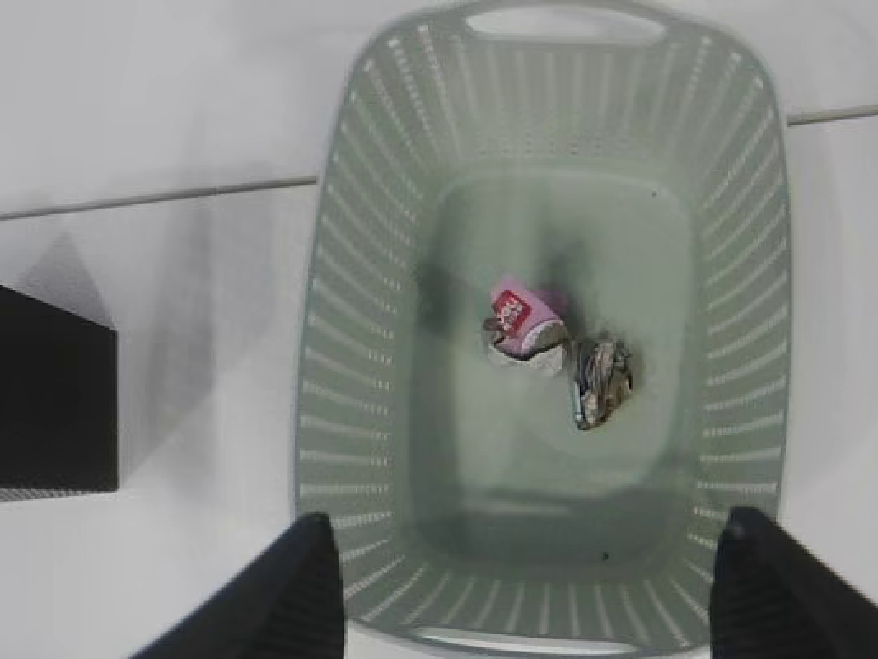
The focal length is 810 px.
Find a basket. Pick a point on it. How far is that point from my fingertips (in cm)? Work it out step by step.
Where the fingertips would meet: pixel (522, 533), depth ≈ 12.1 cm
Basket: pixel (602, 165), depth ≈ 35.5 cm
Forward = object depth - fingertip depth = 35.5 - 12.1 = 23.4 cm
Right of the fingertips ≈ 3.3 cm
Down from the fingertips ≈ -11.3 cm
Straight-line distance = √(forward² + right² + down²) = √(23.4² + 3.3² + (-11.3)²) = 26.2 cm
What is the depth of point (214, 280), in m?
0.36
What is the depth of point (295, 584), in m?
0.10
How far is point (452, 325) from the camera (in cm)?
34.8
